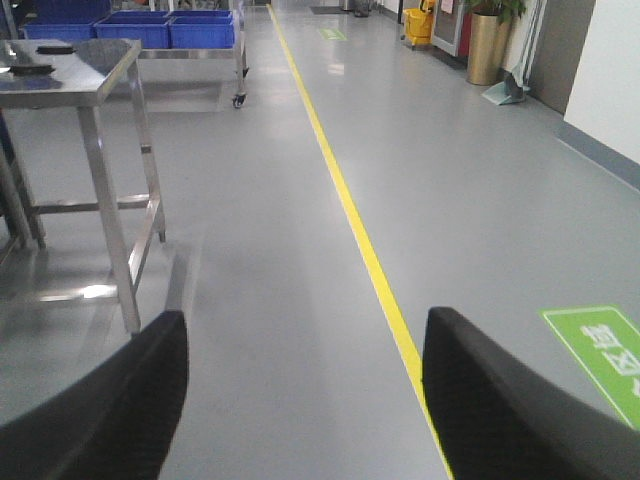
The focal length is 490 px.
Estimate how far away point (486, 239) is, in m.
2.044
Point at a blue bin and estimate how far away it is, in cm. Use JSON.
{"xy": [192, 32], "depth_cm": 327.6}
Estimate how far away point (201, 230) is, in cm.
206.1
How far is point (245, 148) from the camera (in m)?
2.837
